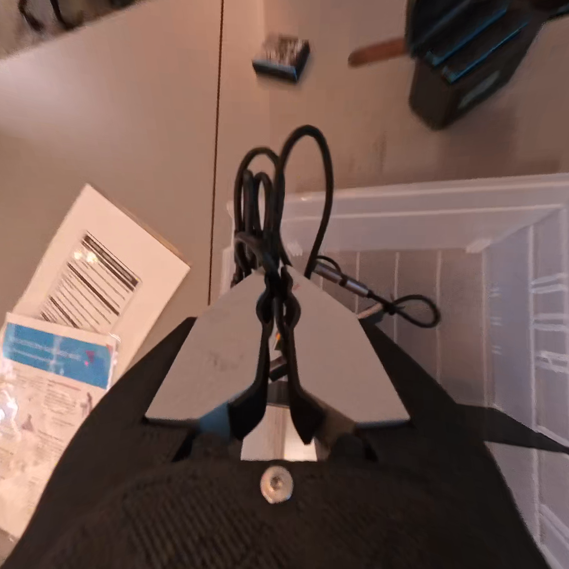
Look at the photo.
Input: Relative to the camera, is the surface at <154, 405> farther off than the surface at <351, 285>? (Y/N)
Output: N
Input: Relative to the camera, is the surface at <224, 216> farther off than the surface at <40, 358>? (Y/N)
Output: N
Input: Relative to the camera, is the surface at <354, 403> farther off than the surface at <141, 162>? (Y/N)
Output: N
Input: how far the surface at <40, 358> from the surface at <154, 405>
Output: 438 millimetres
